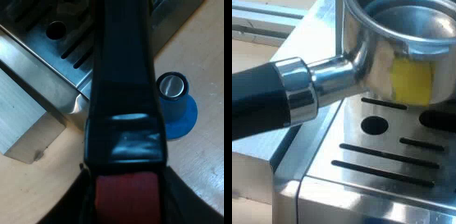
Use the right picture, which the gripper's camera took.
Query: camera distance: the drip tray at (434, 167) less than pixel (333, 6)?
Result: Yes.
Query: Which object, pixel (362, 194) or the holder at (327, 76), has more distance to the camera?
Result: Pixel (362, 194).
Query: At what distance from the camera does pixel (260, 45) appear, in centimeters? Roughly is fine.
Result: Around 52 cm.
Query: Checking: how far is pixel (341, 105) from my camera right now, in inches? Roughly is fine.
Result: Around 14 in.
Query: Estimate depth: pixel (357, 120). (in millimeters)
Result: Around 345 mm.
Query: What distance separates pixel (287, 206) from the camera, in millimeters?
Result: Around 311 mm.
